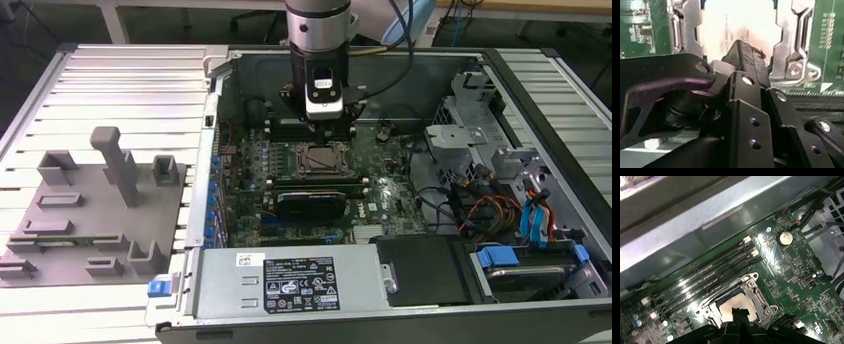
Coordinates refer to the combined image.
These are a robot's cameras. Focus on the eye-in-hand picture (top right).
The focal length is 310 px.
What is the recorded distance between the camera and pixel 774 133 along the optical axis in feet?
0.353

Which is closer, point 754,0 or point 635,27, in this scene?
point 754,0

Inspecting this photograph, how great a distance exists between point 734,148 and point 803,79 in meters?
0.130

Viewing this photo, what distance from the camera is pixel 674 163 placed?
7.5 centimetres

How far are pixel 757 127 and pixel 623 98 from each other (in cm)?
3.9

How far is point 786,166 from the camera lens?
94 mm

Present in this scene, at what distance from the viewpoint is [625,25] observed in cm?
19.0

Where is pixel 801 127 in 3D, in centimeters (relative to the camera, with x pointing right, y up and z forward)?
(2.5, -1.6, 11.1)

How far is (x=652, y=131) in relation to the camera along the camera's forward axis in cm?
10.4

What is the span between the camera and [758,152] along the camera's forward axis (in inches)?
3.18

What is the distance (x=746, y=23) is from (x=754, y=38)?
0.010 m

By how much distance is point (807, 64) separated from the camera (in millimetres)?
195

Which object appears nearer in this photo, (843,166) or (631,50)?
(843,166)

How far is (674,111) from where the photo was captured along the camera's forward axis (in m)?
0.107

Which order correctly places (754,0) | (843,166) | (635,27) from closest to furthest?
(843,166) → (754,0) → (635,27)

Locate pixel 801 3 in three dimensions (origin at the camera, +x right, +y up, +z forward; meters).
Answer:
(0.038, 0.044, 0.169)
